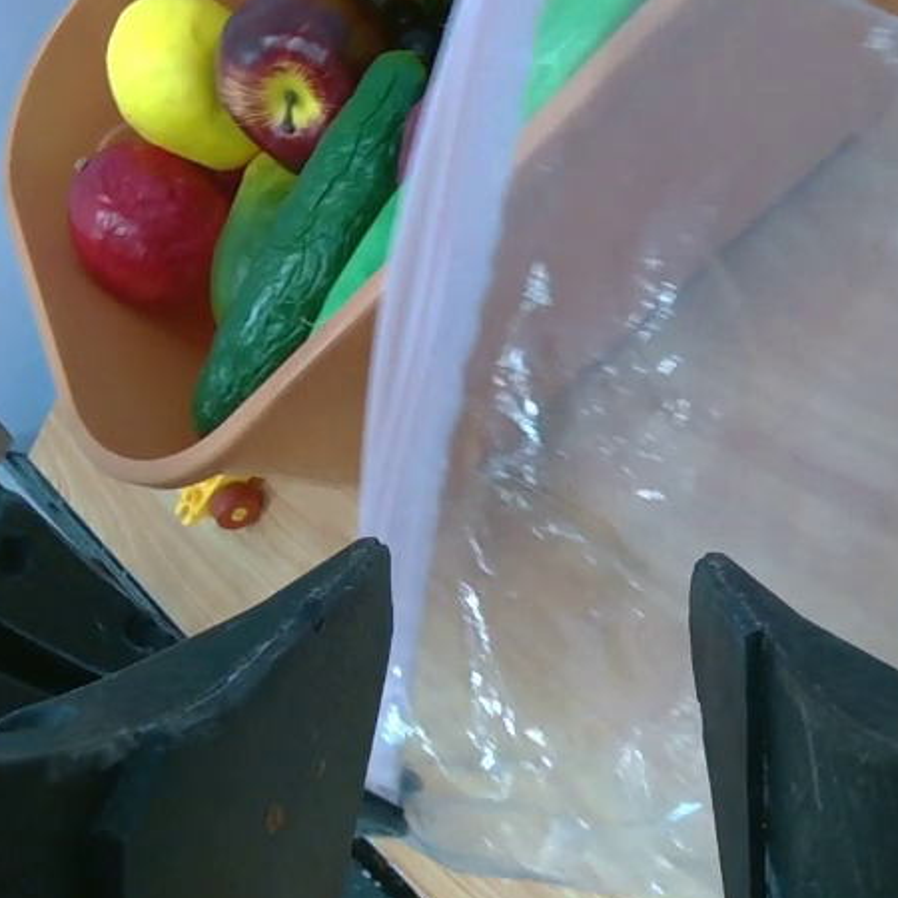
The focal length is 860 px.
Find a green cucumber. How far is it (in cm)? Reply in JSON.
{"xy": [348, 178], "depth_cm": 31.3}
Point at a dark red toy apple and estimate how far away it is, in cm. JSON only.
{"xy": [148, 202], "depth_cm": 37.8}
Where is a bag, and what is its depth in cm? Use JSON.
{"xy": [843, 324], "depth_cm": 36.6}
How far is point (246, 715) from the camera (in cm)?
8.3
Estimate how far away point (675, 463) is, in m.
0.39
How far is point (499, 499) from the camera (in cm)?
43.4
